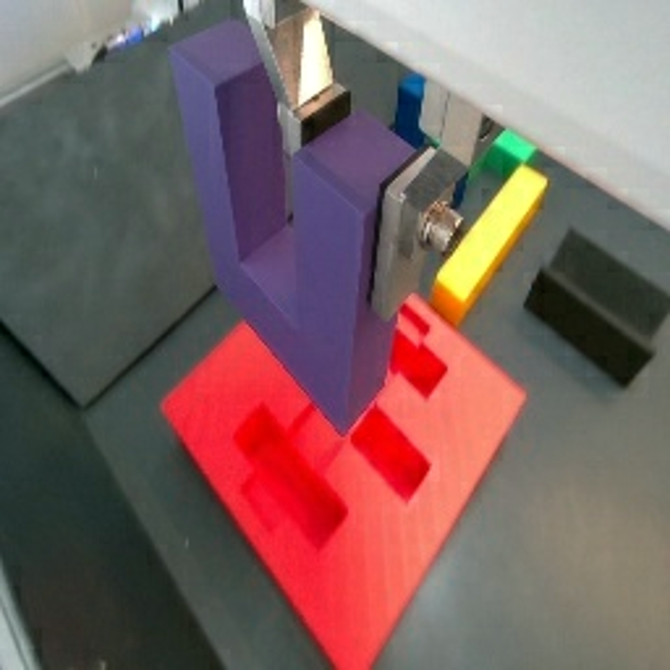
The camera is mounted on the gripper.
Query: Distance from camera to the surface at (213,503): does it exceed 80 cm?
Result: no
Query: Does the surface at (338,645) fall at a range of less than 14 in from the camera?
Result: yes
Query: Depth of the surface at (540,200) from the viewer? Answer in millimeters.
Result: approximately 523 mm
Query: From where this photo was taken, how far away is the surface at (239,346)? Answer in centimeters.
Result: approximately 38.5 cm
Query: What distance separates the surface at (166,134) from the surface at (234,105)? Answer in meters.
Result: approximately 0.335 m
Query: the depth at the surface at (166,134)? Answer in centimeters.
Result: approximately 44.2 cm
